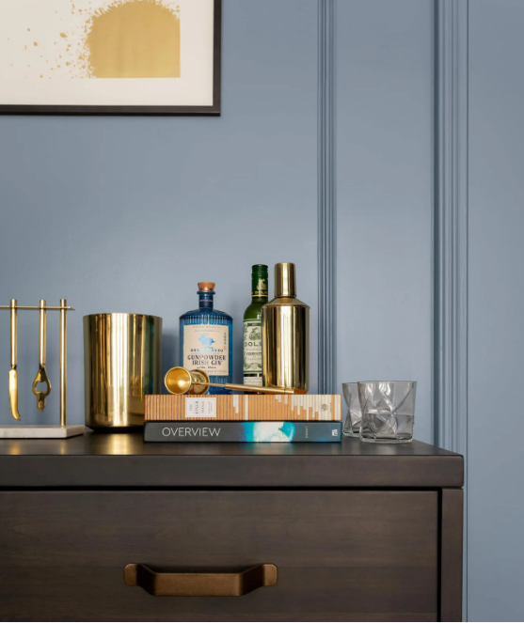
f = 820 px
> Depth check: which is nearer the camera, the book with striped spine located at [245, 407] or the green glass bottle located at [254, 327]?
The book with striped spine.
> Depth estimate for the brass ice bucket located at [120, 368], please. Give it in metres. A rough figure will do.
1.20 metres, roughly.
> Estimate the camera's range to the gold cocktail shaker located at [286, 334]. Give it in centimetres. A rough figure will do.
Estimated at 119 centimetres.
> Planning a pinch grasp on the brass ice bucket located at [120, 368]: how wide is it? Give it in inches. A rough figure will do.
I'd say 4 inches.
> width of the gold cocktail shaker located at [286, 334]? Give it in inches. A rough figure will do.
Something like 3 inches.
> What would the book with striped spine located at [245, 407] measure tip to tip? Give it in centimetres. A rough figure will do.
Approximately 26 centimetres.
